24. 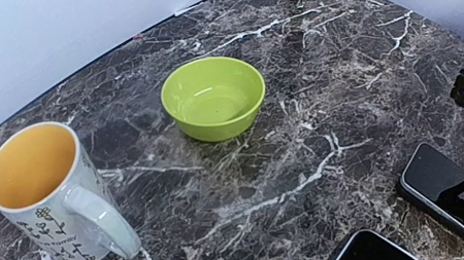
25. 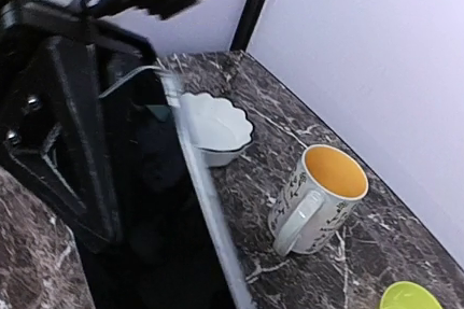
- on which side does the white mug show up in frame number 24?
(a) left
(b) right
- a
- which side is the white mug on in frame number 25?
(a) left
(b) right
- b
